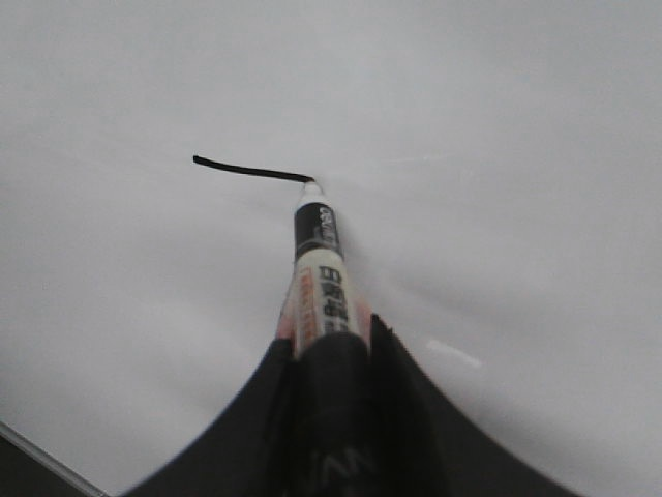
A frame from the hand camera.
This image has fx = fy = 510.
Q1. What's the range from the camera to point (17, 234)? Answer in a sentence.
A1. It's roughly 30.8 centimetres from the lens.

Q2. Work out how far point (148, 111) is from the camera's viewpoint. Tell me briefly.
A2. Maybe 24.3 centimetres.

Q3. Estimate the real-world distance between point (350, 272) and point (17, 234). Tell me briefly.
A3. About 21.4 centimetres.

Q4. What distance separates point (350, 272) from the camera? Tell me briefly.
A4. Estimated at 22.2 centimetres.

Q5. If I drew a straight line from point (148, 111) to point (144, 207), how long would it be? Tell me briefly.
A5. Roughly 4.6 centimetres.

